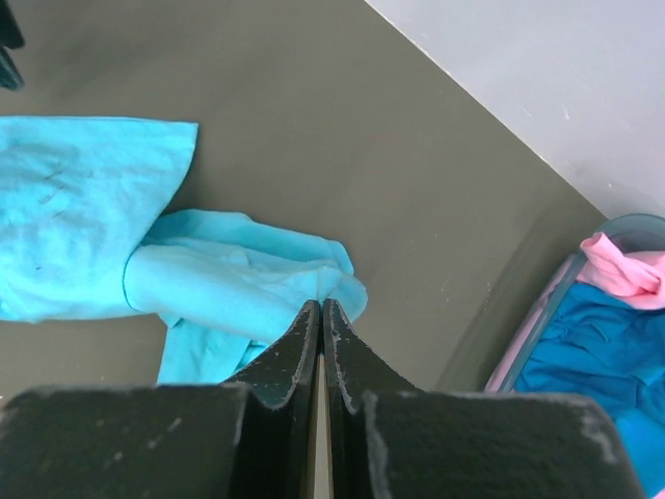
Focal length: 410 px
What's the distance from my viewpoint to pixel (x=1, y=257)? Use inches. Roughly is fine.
12
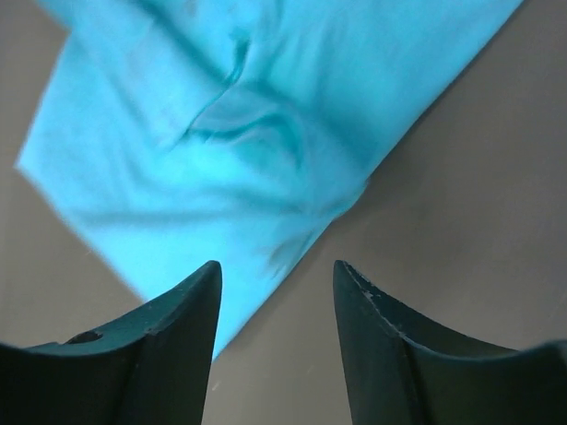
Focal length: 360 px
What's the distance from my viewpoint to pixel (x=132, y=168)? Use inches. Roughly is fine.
10
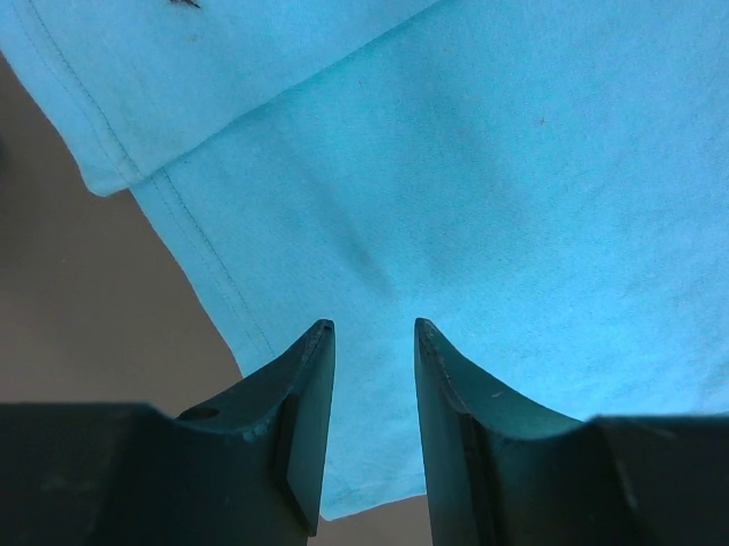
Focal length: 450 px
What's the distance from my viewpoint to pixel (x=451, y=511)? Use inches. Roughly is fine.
3
